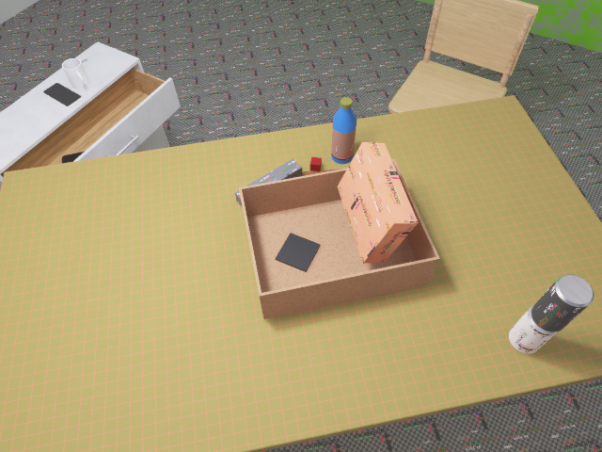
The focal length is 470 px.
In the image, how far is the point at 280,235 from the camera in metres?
1.215

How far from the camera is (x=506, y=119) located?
1449mm

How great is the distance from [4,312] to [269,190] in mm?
687

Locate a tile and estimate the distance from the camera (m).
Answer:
(297, 252), 1.176 m

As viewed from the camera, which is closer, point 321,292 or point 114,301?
point 321,292

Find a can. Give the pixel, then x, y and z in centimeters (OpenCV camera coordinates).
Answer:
[562, 302], at (46.7, 13.7, 84.6)

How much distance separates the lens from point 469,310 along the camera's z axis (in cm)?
109.2

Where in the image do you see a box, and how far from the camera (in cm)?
(375, 203), 101.0 cm

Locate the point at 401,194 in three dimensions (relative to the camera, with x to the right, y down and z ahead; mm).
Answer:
(212, -67, 1000)

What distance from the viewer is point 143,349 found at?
1053 millimetres

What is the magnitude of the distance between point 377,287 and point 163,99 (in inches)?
46.82

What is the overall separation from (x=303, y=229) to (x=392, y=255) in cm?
23.6

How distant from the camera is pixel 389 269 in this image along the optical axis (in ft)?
3.357

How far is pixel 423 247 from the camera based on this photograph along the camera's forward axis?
1.100 meters

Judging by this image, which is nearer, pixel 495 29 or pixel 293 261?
pixel 293 261

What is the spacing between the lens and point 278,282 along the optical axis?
1.139 meters

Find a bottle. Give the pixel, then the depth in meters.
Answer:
(343,133), 1.257 meters

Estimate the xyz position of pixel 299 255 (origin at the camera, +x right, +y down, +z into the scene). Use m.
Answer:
(-0.003, 0.073, 1.171)

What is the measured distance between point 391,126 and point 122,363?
0.985m

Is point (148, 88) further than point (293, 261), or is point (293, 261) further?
point (148, 88)

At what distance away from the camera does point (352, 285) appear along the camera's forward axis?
3.432 feet
